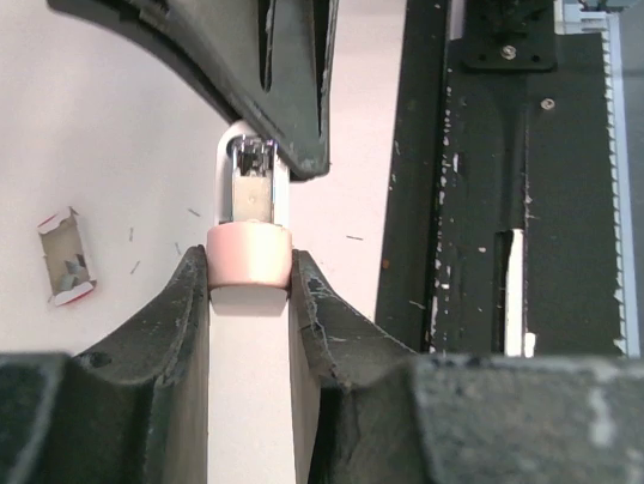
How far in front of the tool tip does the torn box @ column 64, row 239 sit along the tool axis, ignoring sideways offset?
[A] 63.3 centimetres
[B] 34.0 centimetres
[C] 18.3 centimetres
[C]
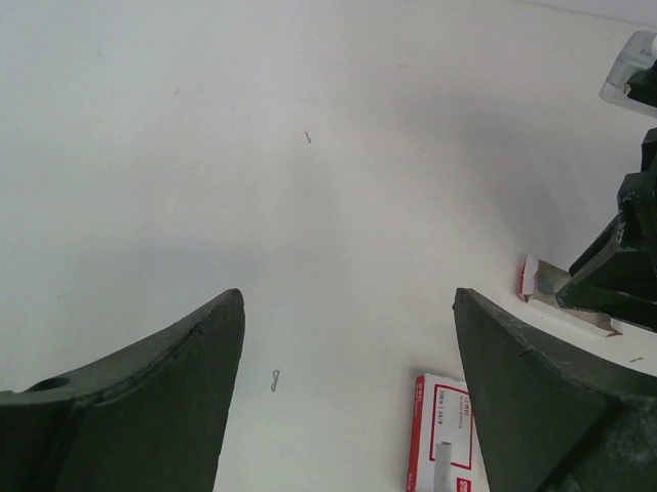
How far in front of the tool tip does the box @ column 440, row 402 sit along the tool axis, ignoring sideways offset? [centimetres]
1.2 centimetres
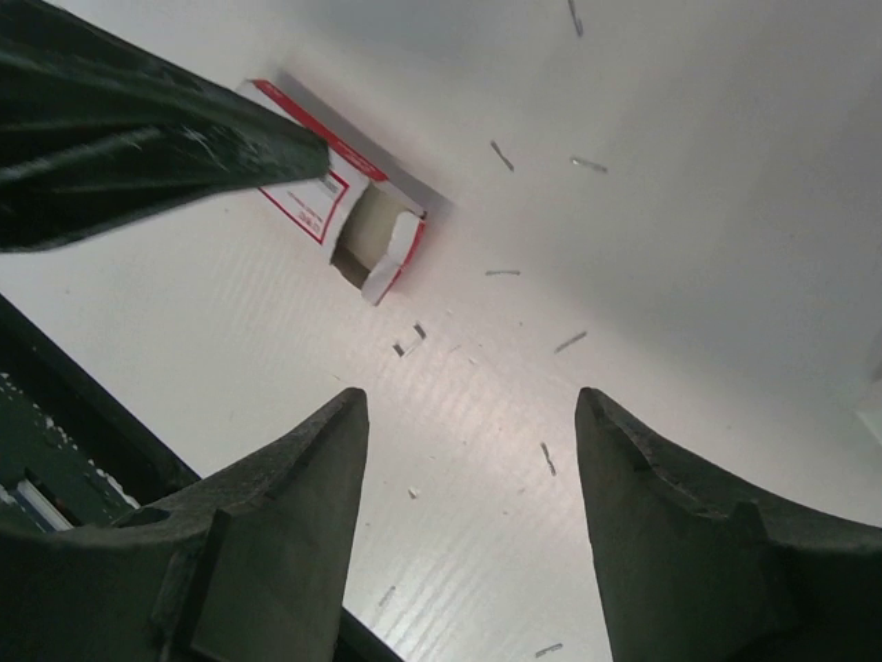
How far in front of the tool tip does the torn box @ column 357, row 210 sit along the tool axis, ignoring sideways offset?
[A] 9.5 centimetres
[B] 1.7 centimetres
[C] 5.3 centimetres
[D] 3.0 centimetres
[A]
